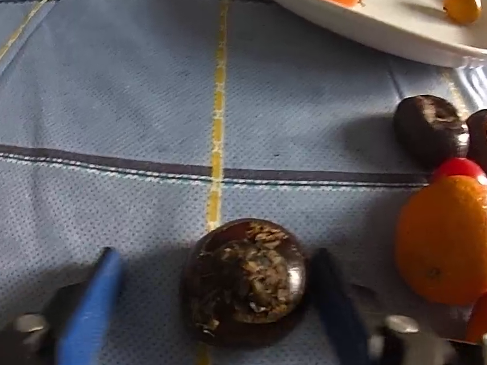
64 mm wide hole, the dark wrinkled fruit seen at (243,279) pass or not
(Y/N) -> Y.
